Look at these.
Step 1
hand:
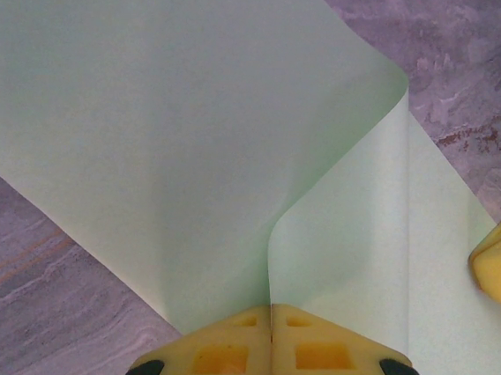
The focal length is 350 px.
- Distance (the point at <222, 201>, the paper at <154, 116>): 28mm.
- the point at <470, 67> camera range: 124mm.
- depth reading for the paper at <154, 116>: 89mm.
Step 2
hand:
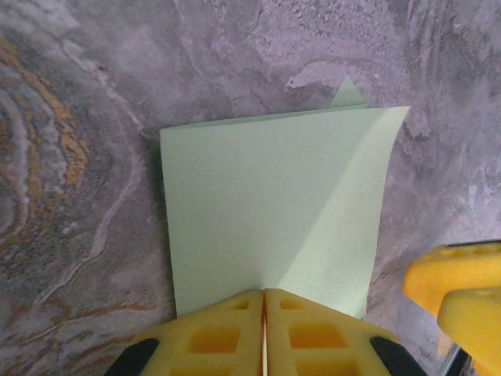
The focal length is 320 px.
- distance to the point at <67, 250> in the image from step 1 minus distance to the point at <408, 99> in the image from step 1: -33mm.
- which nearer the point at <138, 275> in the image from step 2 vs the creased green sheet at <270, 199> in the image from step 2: The point at <138, 275> in the image from step 2.
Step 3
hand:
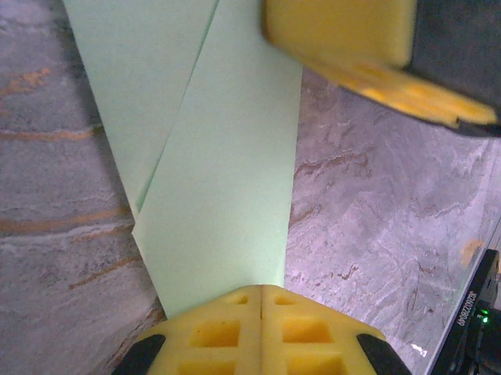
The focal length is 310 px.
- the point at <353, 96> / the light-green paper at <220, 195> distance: 74mm.
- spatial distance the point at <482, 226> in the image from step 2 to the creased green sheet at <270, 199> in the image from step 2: 344mm.
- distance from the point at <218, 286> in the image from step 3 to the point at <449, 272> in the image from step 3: 237mm.
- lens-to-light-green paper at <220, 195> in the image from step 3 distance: 82mm.
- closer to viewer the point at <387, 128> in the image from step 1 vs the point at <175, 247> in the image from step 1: The point at <175, 247> in the image from step 1.
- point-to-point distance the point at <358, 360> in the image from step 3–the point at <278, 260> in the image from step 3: 49mm.
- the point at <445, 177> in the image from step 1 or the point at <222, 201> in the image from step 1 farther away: The point at <445, 177> in the image from step 1.
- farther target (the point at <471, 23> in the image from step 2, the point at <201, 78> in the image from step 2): The point at <471, 23> in the image from step 2.
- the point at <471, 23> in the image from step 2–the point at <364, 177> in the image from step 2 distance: 143mm.
